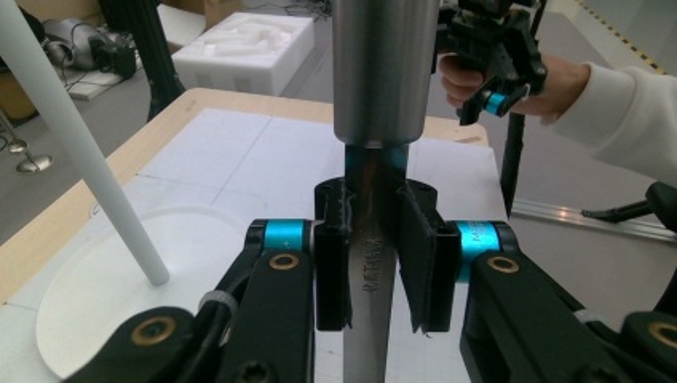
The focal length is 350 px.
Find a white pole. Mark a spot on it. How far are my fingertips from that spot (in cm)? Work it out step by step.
Where the fingertips would meet: pixel (368, 214), depth ~ 11.4 cm
White pole: pixel (79, 144), depth ~ 23.3 cm
Ahead = object depth - fingertip depth = 23.3 - 11.4 = 11.9 cm
Right of the fingertips ~ -18.5 cm
Down from the fingertips ~ -3.9 cm
Straight-line distance = sqrt(ahead**2 + right**2 + down**2) = sqrt(11.9**2 + (-18.5)**2 + (-3.9)**2) = 22.3 cm
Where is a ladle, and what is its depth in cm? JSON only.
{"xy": [371, 264], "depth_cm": 10.0}
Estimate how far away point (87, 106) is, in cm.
185.8
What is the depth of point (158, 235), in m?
0.393
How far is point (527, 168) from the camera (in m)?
1.543
